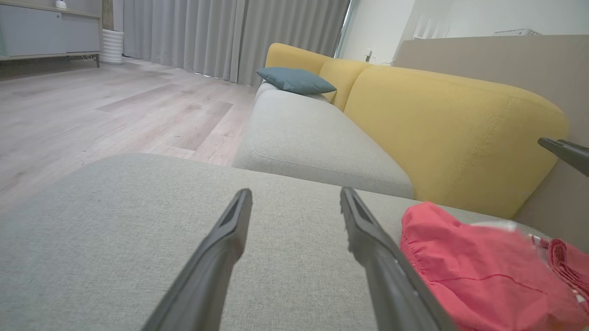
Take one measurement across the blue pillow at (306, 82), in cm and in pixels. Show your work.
Physical size ≈ 64.9 cm
Endpoints: (256, 71), (336, 89)
Size in the image = sqrt((336 - 256)^2 + (89 - 71)^2) = 82 px
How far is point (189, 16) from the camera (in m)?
3.02
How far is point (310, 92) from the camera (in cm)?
168.7
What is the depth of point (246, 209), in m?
0.09
